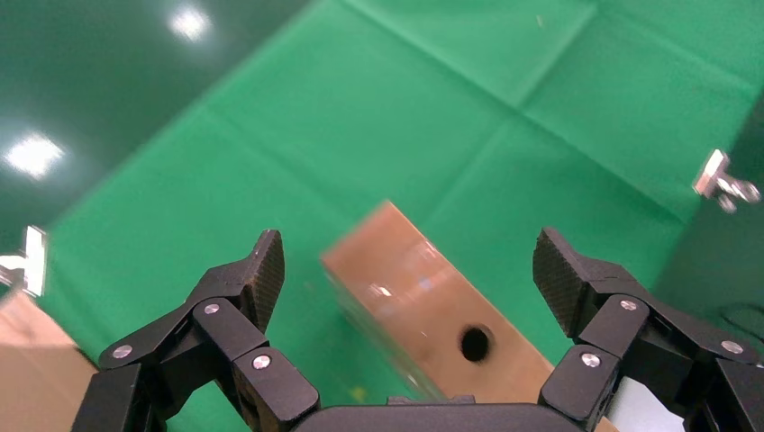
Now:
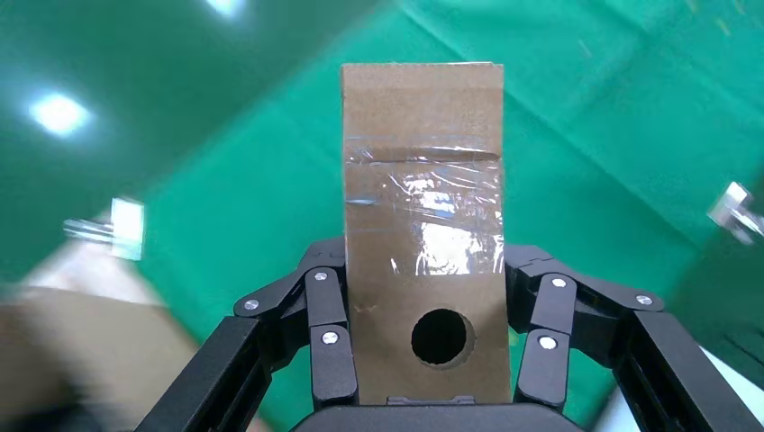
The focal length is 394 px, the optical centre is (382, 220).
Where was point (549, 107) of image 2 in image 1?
[508, 86]
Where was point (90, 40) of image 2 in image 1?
out of view
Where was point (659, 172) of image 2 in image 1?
[633, 144]
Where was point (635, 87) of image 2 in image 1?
[598, 58]
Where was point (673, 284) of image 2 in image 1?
[661, 264]
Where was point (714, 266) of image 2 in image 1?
[703, 240]
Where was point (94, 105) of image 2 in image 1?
out of view
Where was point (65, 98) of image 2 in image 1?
out of view
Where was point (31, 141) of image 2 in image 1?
out of view
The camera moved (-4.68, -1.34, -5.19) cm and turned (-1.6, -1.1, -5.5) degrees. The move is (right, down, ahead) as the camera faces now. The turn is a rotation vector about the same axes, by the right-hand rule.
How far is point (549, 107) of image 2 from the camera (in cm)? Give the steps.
Same point in image 1: (508, 86)
Lens distortion: small
With the camera's turn undone = (508, 86) rotated by (1.6, 1.1, 5.5) degrees = (531, 86)
Parallax in y = 86 − 107 = -21 px
Pixels from centre = 86 − 220 = -134 px
Depth = (focal length × move down − pixels from centre × move ahead) / parallax = (394 × (-1.34) − (-134) × (-5.19)) / (-21) = (-527.96 − 695.46) / (-21) = -1223.42 / (-21) = 58.3 cm
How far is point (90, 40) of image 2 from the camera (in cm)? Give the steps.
Same point in image 1: out of view, so can't triangulate
Estimated depth ≈ 52.9 cm
